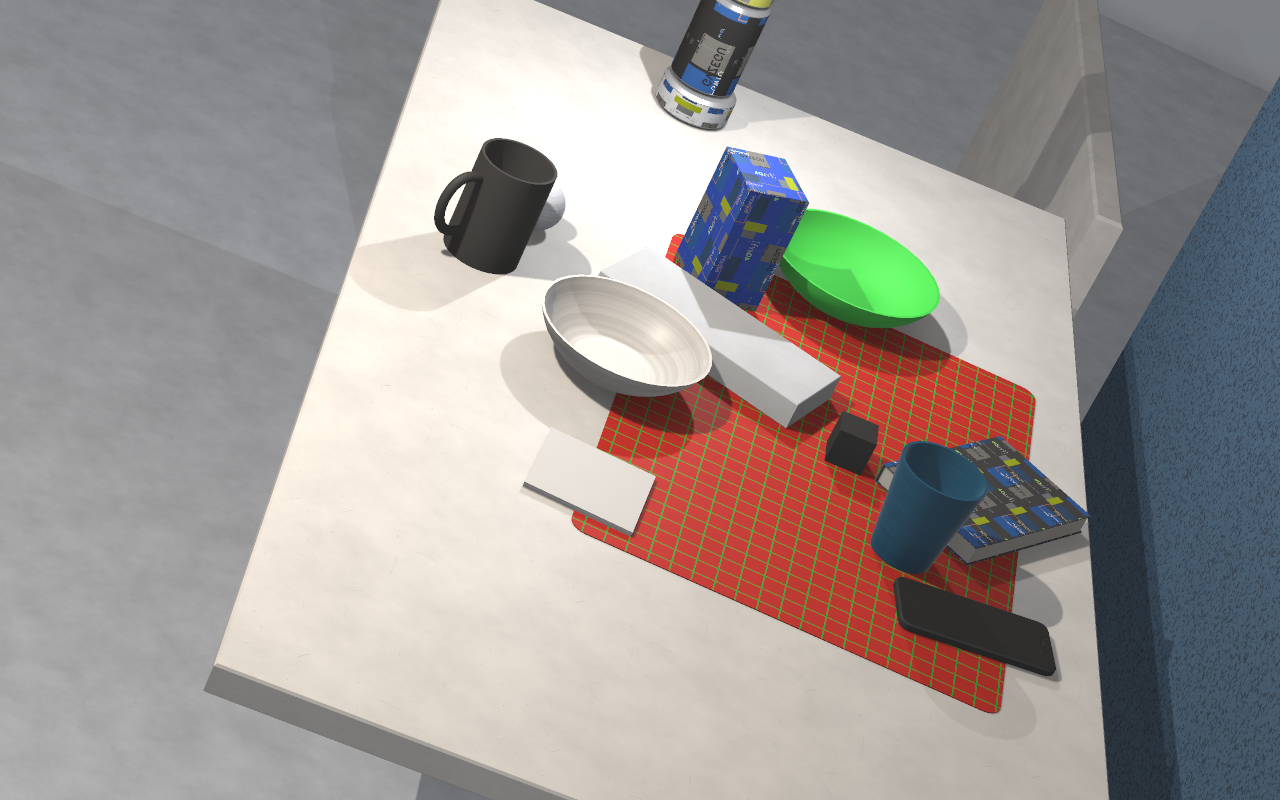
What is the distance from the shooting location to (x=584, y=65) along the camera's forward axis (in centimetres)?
349.7

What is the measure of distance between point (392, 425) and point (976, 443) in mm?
638

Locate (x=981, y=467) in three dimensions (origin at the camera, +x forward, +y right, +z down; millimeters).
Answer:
(3065, 327, 65)

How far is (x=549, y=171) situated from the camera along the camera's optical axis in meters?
3.04

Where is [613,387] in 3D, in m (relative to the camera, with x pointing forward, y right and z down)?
(2.916, -0.024, -0.011)

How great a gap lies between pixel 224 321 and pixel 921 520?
5.167 ft

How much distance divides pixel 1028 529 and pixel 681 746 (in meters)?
0.59

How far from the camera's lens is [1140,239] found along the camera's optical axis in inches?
219.41

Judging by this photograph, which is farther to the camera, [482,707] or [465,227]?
[465,227]

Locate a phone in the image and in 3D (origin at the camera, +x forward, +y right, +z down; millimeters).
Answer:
[973,626], at (2848, 297, 202)

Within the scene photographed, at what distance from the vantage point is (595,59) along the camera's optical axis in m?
3.52

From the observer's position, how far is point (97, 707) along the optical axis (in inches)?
136.56

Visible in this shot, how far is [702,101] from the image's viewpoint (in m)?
3.46

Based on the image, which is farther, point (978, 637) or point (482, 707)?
point (978, 637)

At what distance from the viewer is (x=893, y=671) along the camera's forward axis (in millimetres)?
2755

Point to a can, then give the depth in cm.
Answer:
(693, 104), 346.0 cm

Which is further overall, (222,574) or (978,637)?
(222,574)

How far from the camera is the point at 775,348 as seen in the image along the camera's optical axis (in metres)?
3.08

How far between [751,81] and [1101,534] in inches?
81.20
